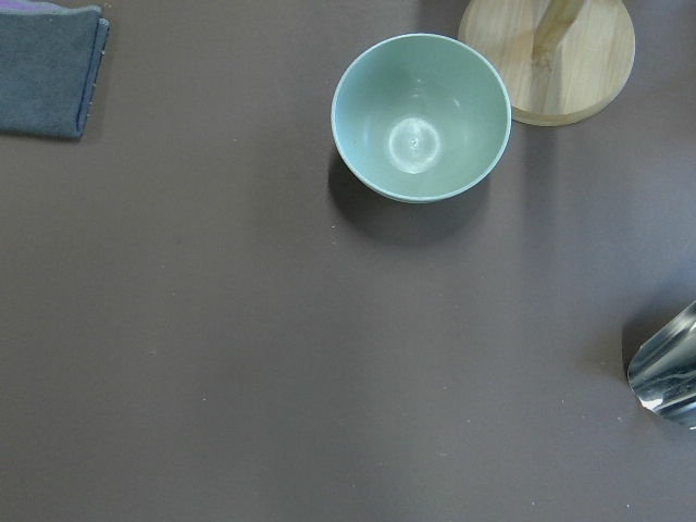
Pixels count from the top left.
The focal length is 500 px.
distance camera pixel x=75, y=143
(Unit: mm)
About 450 mm.
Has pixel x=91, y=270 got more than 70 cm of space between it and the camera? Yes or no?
No
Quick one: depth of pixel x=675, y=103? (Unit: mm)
About 427 mm.
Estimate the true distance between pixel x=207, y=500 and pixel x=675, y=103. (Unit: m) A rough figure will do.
Approximately 0.51 m.
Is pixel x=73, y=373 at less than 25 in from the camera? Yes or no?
Yes
